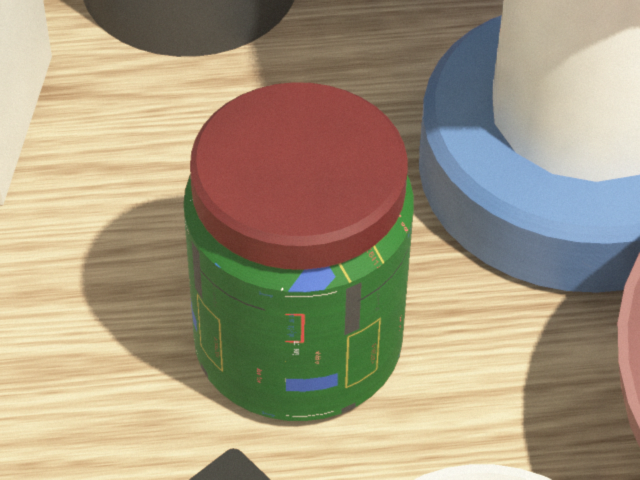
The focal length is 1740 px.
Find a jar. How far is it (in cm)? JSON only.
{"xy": [298, 249], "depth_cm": 49.8}
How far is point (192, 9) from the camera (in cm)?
65.5
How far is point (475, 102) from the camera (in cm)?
61.3
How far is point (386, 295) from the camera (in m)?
0.53
